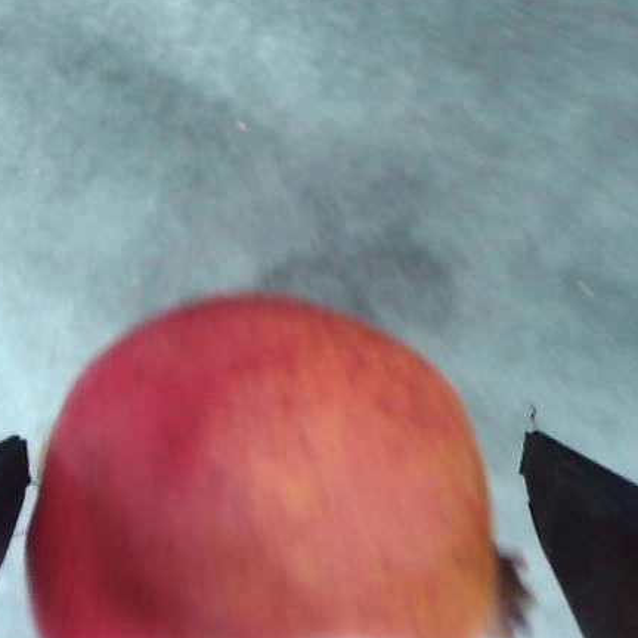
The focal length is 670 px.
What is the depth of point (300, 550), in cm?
8.6
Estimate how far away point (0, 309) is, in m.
0.156
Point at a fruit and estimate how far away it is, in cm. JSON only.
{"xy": [265, 483], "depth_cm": 8.8}
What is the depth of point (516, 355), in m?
0.142
